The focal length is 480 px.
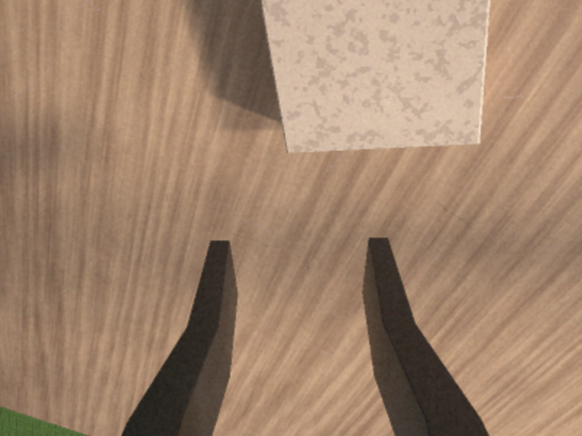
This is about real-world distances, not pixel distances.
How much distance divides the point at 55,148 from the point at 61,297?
0.11 metres

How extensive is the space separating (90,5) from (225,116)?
2.67 inches

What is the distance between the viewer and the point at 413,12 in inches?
5.64

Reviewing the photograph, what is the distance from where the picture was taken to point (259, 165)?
0.21 metres

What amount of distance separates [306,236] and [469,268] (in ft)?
0.26

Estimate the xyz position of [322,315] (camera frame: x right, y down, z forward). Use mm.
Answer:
(17, 53, 273)

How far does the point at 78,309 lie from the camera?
0.30 metres

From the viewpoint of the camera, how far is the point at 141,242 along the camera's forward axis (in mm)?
258

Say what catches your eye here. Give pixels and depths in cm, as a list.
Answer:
- box [380, 31]: 14.8 cm

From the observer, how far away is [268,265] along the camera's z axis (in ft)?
0.83

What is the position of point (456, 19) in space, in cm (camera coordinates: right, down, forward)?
(5.1, -6.2, 14.3)

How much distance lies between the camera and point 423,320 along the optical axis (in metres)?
0.26

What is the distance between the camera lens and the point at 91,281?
285 mm

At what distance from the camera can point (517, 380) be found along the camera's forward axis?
0.926ft
